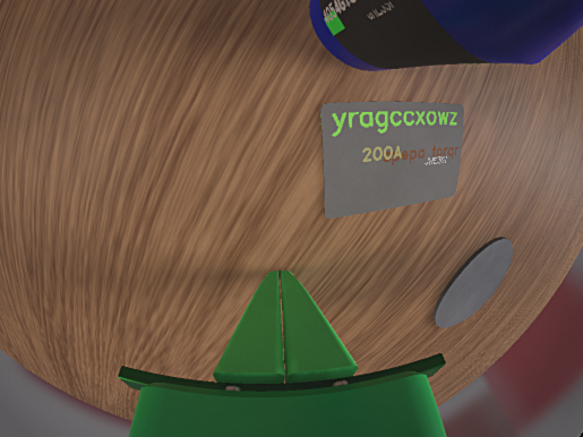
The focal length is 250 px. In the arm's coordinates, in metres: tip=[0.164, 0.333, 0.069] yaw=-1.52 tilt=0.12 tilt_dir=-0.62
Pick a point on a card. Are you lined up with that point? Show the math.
Card: pixel (388, 154)
Where the gripper would land: (279, 272)
Offset right in the image ≈ 0.053 m
Offset up in the image ≈ 0.063 m
Image right, in the arm's axes = (cos(yaw), sin(yaw)) = (cos(-1.52), sin(-1.52)) = (0.051, -0.999)
Image up, in the arm's axes = (-sin(yaw), cos(yaw)) = (0.999, 0.051)
Move = offset right * image right + offset up * image up = 0.053 * (0.051, -0.999) + 0.063 * (0.999, 0.051) = (0.066, -0.050) m
Goal = tip + move = (0.164, 0.333) + (0.066, -0.050) = (0.230, 0.283) m
Distance to move = sqrt(0.066^2 + (-0.050)^2) = 0.083 m
Lined up (within 0.02 m)? 0.083 >= 0.02, so no
